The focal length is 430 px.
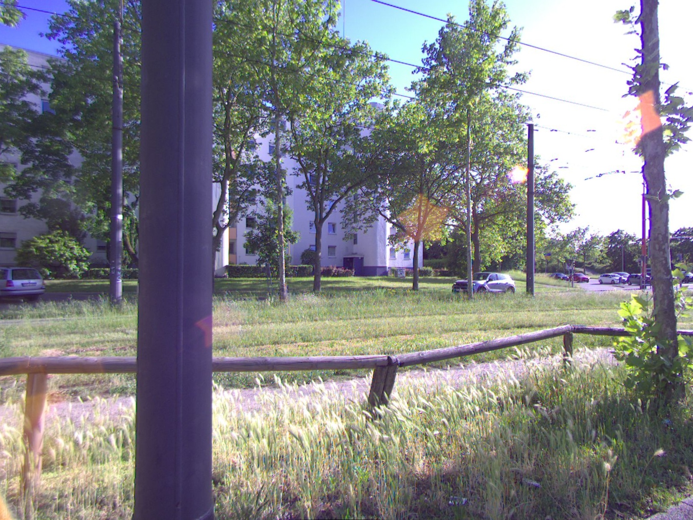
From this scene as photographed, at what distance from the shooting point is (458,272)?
49496 mm

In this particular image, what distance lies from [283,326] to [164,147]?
7274mm

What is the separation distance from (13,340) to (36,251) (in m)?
29.7

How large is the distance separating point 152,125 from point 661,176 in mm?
4721

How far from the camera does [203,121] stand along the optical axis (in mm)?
1986

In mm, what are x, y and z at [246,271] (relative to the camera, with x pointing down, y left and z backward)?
(1065, 9744, -41317)

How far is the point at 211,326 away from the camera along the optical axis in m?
9.50

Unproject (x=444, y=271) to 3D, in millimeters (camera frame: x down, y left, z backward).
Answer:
(1587, -13253, -57643)

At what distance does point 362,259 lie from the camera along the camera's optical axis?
172 ft

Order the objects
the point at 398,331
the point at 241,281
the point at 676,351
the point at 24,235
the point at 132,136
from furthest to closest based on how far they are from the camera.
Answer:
the point at 24,235
the point at 241,281
the point at 398,331
the point at 676,351
the point at 132,136

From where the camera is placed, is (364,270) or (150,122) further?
(364,270)

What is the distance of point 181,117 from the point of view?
1843 mm

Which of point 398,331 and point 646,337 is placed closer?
point 646,337

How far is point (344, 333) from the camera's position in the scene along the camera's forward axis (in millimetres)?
8604

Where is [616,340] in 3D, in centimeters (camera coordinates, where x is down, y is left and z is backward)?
(84, -292, -462)

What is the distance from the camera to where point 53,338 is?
7.82 m

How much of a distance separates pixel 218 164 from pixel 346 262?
3302cm

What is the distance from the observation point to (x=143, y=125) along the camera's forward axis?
1.80 meters

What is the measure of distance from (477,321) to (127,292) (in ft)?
31.5

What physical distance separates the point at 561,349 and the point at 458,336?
179 cm

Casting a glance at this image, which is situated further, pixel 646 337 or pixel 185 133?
pixel 646 337

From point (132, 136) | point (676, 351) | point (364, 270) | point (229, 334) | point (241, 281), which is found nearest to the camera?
point (132, 136)

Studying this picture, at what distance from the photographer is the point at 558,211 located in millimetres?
32020
